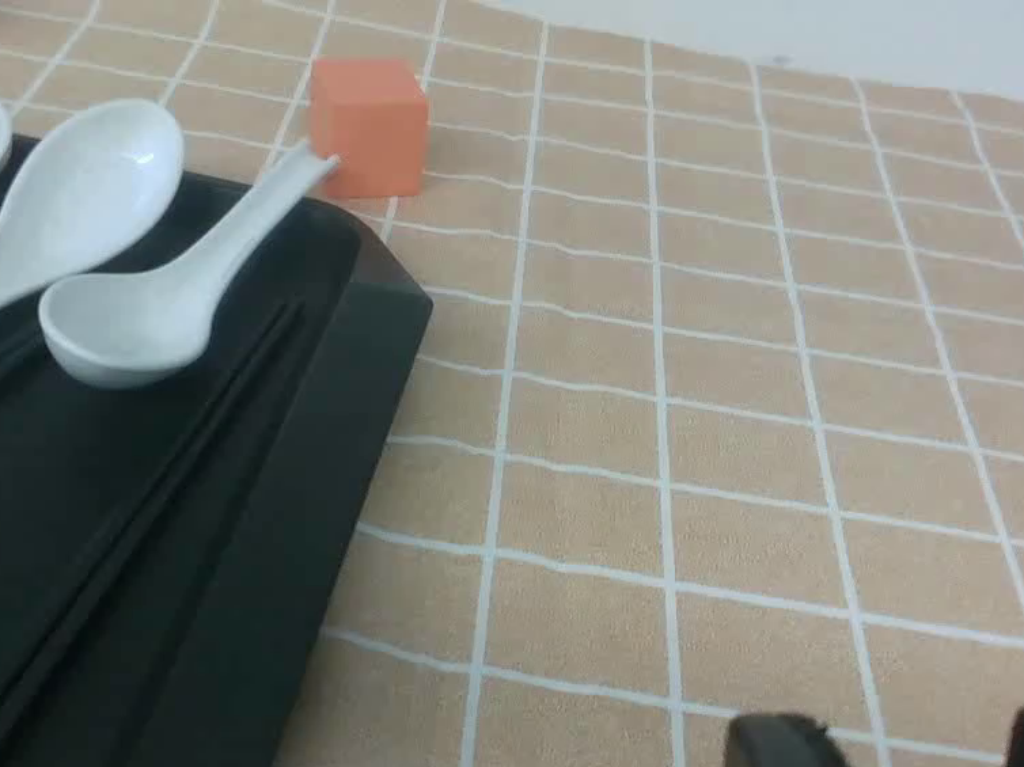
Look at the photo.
The span of the orange cube at x=366, y=92 from edge to edge is 1.6 in.
The depth at the orange cube at x=366, y=92 is 16.4 in.
